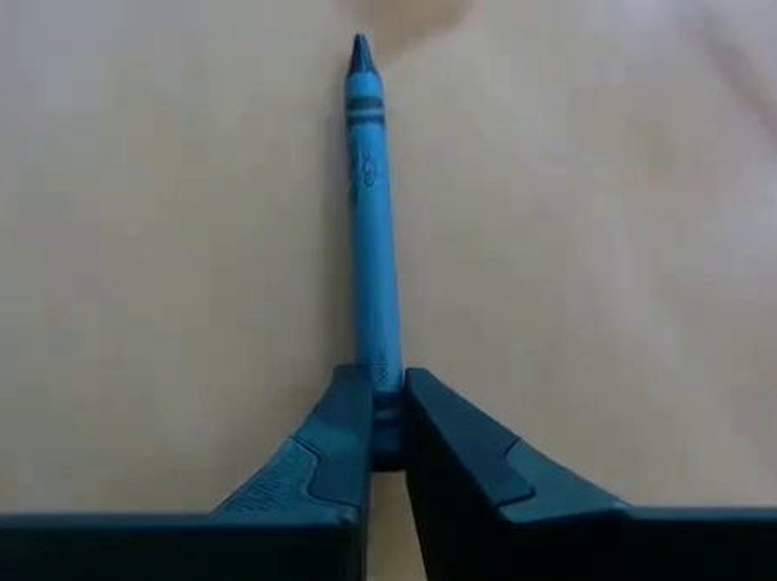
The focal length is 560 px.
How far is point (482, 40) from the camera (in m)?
0.11
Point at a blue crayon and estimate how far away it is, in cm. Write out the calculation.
Location: (371, 203)
Edge pixels: (359, 35), (381, 404)
Span in the image = √((381 - 359)² + (404 - 35)²) = 370 px
Actual span ≈ 6.7 cm
Depth = focal length × actual span / span in the image = 560 × 6.7 / 370 = 10.1 cm
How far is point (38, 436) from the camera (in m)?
0.09
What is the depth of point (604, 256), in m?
0.10
